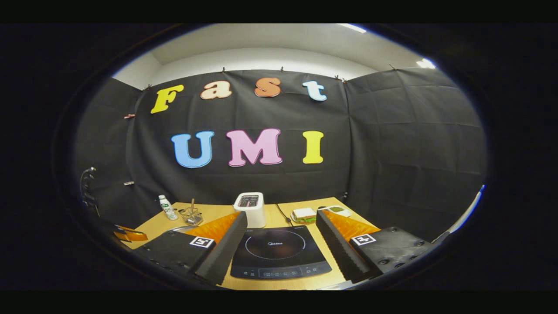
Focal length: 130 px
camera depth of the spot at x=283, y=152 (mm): 849
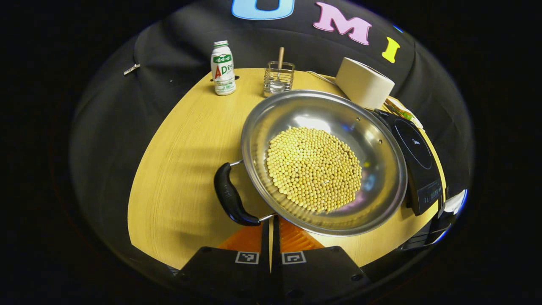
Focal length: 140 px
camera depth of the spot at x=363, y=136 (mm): 246
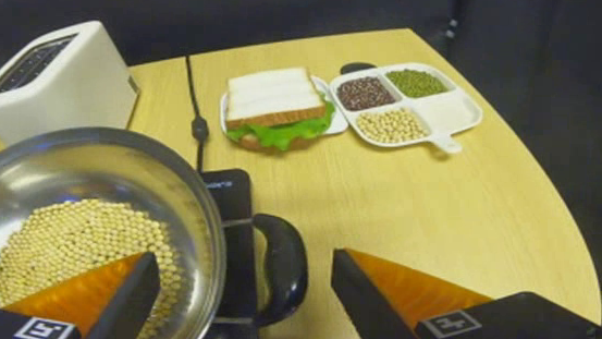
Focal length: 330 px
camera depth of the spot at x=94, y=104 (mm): 294
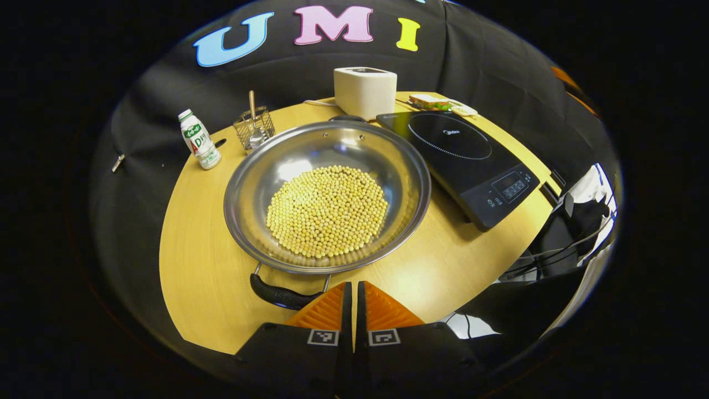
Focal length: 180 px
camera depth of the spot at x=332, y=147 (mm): 300
